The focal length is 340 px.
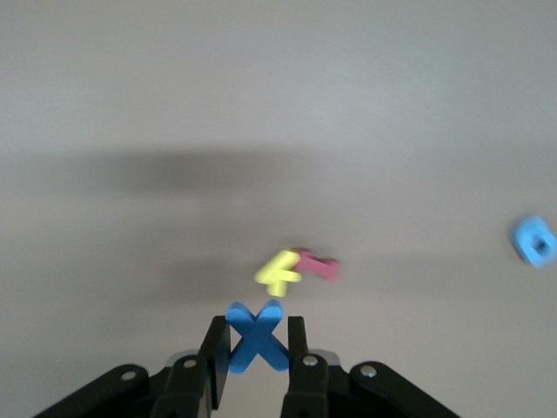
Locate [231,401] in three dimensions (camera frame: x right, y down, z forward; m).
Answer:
(-0.039, 0.156, 0.273)

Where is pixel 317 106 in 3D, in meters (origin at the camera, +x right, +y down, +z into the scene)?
(0.025, -0.069, 0.224)

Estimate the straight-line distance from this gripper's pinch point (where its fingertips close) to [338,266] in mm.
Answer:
103

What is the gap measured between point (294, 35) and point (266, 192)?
0.104m

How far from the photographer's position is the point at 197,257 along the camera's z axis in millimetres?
246

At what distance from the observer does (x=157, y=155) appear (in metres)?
0.229

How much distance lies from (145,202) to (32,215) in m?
0.082

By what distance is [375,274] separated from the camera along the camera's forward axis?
0.251m

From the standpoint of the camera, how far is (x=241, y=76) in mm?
219

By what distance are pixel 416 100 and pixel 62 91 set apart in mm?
234

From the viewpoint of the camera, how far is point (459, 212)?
242 mm

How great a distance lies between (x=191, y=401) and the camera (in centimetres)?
9.0

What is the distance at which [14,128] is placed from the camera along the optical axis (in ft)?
0.733

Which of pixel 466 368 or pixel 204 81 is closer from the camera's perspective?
pixel 204 81

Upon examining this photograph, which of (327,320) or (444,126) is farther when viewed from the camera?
(327,320)

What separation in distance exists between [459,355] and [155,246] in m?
0.253

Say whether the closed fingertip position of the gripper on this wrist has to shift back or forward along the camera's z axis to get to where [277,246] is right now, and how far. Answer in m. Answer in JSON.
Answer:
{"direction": "forward", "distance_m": 0.081}

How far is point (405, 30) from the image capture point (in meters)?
0.215

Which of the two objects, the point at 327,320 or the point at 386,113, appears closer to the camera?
the point at 386,113

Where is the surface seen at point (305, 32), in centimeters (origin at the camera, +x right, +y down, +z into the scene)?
(1.6, -11.4, 21.4)

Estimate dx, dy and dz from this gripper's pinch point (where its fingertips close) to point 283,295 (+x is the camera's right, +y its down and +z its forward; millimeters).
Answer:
(13, 4, 89)

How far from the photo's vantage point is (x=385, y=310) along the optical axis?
0.258 m

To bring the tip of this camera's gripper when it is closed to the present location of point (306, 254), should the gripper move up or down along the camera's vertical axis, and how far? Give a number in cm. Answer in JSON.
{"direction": "up", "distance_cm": 2.8}

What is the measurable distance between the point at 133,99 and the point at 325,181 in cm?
14.0

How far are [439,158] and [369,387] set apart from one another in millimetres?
180
